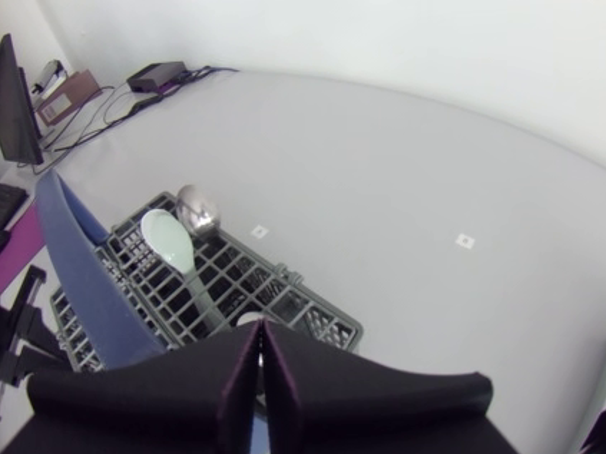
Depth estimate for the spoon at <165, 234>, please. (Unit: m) 0.206 metres
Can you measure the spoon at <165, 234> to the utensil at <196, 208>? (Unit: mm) 27 millimetres
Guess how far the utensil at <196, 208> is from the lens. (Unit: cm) 21.0 centimetres
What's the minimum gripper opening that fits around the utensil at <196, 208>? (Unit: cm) 2.4 centimetres
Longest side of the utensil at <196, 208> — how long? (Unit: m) 0.035 metres
